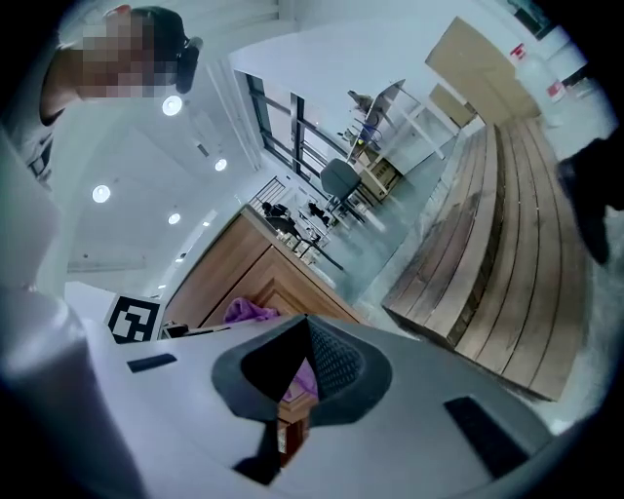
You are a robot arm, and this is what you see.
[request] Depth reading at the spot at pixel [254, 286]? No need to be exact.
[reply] 0.2 meters.
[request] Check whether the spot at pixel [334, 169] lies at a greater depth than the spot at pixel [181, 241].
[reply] no
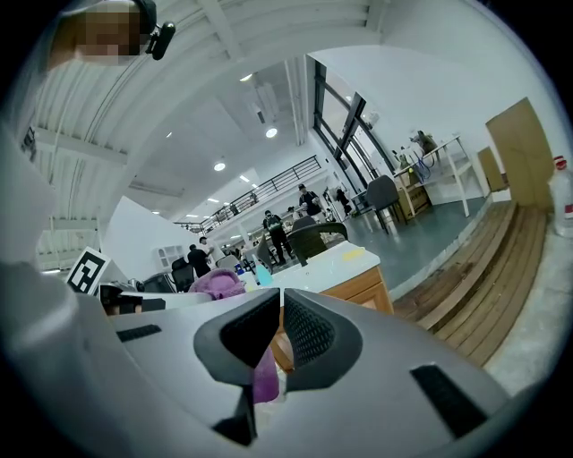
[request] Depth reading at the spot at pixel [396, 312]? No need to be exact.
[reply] 0.6 meters.
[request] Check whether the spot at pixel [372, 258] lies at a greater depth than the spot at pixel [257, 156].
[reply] no
